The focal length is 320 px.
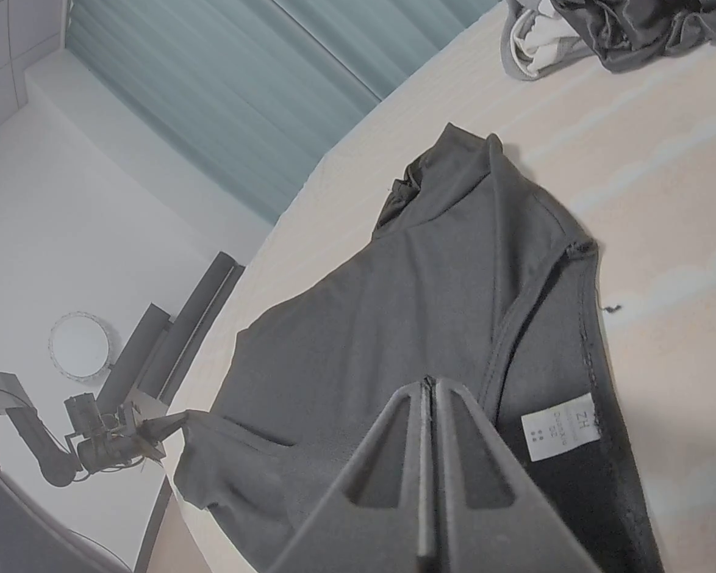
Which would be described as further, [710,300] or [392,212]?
[392,212]

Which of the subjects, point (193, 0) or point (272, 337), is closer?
point (272, 337)

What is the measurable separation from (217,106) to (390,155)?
6.412 ft

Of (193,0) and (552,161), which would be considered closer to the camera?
(552,161)

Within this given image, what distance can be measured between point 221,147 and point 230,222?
2.044 feet

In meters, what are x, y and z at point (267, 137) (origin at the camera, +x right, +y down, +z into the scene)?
(-0.660, -0.993, 2.031)

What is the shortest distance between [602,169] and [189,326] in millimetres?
2555

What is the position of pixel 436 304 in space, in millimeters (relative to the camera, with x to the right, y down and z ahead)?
(52, 13, 211)

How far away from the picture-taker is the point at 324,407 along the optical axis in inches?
10.26

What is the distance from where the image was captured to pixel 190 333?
2.25m

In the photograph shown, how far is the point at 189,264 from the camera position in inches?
94.66

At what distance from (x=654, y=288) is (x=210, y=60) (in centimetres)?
230.7

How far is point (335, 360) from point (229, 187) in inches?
106.34

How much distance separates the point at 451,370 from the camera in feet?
0.57

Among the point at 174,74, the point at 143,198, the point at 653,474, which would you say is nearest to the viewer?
the point at 653,474

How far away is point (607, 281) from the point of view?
0.12 meters

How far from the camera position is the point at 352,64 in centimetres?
141.1

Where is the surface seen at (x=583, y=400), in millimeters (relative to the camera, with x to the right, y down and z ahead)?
(87, 50, 106)

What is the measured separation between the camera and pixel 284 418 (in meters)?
0.30

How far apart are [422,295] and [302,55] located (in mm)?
1787

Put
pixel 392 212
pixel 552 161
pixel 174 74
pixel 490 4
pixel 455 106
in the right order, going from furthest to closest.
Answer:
pixel 174 74, pixel 490 4, pixel 455 106, pixel 392 212, pixel 552 161

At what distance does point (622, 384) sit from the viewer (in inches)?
3.80

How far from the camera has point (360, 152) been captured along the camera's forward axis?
839 millimetres
